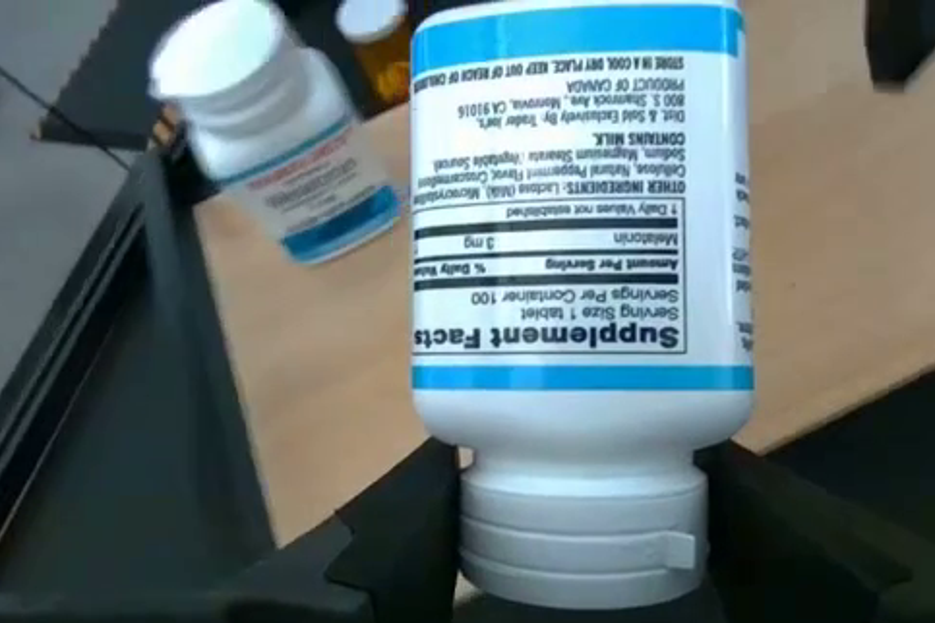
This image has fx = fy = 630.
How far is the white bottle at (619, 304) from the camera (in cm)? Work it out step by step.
Real size ≈ 4.7 cm
Edge pixels: (411, 304), (750, 304)
Size in the image = 750 - 411 = 339 px
Distance = focal length · real size / size in the image = 630 · 4.7 / 339 = 8.7 cm
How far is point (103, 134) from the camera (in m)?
1.760
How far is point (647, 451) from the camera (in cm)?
8.3
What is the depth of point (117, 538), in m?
0.377
